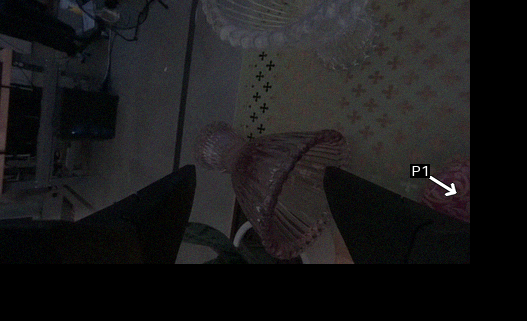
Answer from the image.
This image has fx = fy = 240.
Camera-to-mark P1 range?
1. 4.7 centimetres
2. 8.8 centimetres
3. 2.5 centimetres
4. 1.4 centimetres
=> 2. 8.8 centimetres
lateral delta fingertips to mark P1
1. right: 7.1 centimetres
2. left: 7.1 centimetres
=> 1. right: 7.1 centimetres
